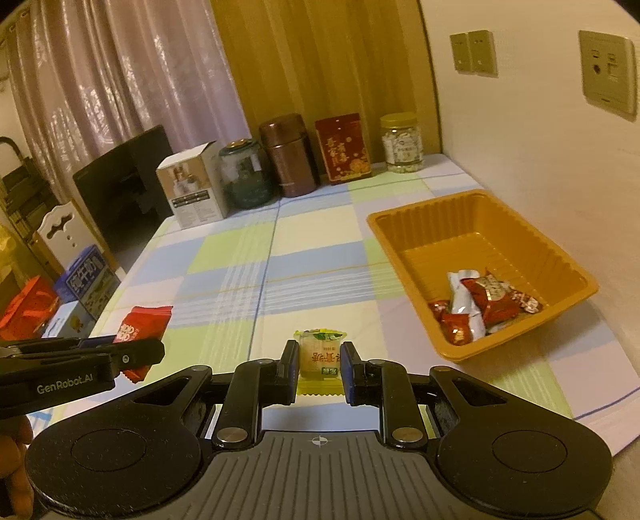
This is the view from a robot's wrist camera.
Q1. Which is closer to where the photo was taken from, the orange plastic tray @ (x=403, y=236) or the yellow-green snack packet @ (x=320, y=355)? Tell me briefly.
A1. Pretty sure it's the yellow-green snack packet.

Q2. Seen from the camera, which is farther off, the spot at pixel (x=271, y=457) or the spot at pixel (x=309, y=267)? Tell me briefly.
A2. The spot at pixel (x=309, y=267) is further.

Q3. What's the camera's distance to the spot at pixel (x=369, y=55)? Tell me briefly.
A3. Roughly 0.584 m from the viewpoint.

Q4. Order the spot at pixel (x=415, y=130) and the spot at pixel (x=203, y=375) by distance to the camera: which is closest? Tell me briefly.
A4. The spot at pixel (x=203, y=375), it seems.

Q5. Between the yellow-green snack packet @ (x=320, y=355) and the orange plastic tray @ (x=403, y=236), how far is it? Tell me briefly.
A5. roughly 0.348 m

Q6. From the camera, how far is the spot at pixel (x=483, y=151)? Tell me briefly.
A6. About 0.517 m.

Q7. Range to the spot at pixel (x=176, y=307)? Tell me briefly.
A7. Around 0.487 m.

